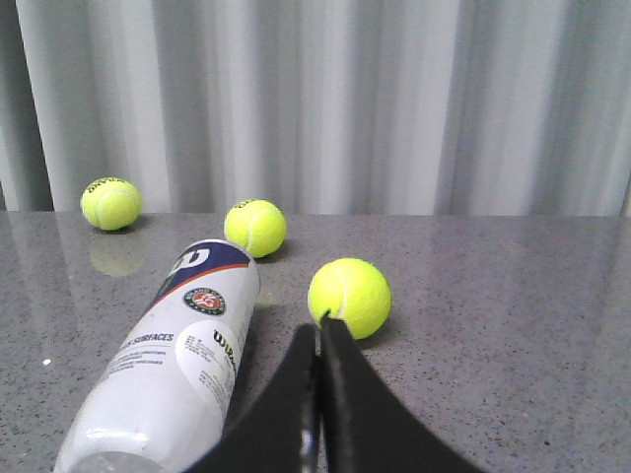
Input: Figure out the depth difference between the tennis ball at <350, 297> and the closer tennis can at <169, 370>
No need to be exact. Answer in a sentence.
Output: Compared with the tennis can at <169, 370>, the tennis ball at <350, 297> is farther from the lens by 12 cm.
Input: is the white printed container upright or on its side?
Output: It's lying on its side.
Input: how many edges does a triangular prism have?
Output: A triangular prism has 9 edges.
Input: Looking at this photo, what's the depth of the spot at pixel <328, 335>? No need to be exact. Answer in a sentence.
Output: The spot at pixel <328, 335> sits 10 cm from the camera.
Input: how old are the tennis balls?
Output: I can't tell their age from a photo.
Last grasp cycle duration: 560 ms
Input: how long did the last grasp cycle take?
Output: The last grasp cycle took 560 ms.
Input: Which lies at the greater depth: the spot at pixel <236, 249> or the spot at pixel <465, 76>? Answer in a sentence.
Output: From the camera's viewpoint, the farther of the spot at pixel <236, 249> and the spot at pixel <465, 76> is the spot at pixel <465, 76>.
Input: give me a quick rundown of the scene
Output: Three yellow-green tennis balls and a white printed cylindrical container are on a dark speckled surface. There's a pale grey pleated curtain or panel behind them, and a dark gripper pokes in at the bottom.
